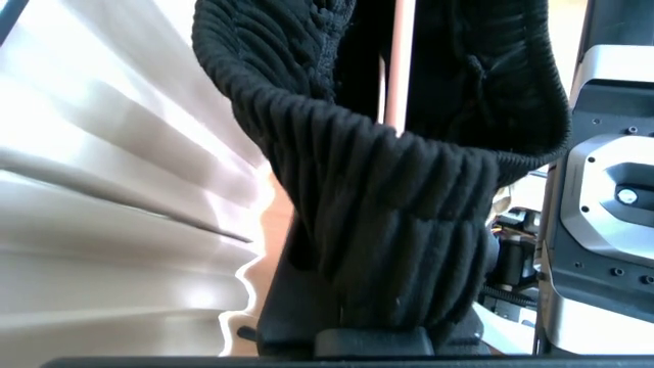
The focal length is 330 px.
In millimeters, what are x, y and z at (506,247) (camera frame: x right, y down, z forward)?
(565, 189, 1015)

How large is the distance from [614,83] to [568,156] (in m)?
0.102

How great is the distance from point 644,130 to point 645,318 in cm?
21.9

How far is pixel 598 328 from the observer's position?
33.1cm

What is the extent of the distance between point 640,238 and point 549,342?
5.99 inches

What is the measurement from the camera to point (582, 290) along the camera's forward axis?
35.6 cm

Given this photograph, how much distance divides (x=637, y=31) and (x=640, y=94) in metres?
0.082

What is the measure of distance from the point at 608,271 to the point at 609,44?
0.279 m

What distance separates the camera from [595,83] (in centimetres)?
40.6

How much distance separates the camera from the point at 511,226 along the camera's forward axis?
1.029 metres

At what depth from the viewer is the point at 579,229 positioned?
380mm

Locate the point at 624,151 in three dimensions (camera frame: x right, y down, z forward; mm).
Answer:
(354, -41, 383)

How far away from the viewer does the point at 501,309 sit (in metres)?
0.951

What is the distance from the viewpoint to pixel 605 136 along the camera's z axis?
0.401m

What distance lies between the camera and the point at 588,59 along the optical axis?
16.16 inches

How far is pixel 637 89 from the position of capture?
39.5 centimetres

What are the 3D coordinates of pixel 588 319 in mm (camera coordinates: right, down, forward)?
(272, 136, 336)
